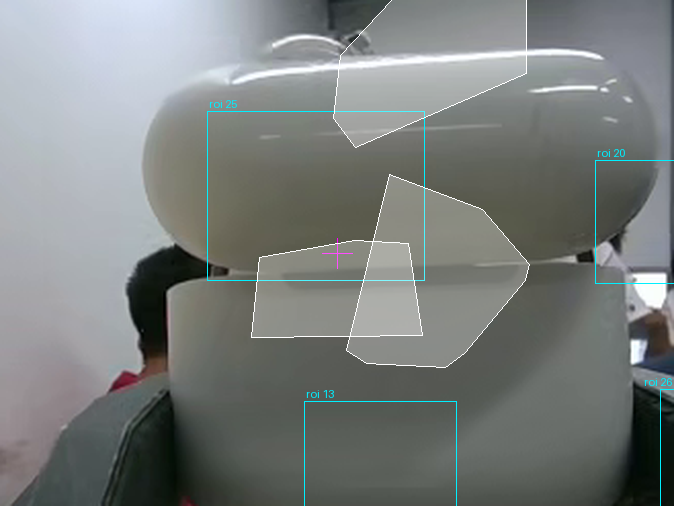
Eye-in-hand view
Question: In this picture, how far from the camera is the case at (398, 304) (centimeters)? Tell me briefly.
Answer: Close to 8.7 centimeters.

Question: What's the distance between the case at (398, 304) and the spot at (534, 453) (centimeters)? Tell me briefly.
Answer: I'd say 2.1 centimeters.

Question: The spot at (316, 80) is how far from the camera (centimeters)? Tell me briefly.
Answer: Looks like 8.1 centimeters.

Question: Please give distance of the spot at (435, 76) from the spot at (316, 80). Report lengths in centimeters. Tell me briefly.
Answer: Somewhere around 1.2 centimeters.

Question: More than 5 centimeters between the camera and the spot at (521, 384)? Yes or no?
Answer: Yes

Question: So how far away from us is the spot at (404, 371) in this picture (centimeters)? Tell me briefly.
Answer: It's 8.7 centimeters away.

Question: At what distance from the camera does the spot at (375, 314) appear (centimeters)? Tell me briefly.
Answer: The depth is 8.7 centimeters.

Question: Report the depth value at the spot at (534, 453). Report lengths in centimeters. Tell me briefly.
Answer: Roughly 8.3 centimeters from the viewpoint.

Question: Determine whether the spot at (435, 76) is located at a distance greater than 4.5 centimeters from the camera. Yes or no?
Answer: Yes

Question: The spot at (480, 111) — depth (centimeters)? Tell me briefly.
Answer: I'd estimate 8.0 centimeters.

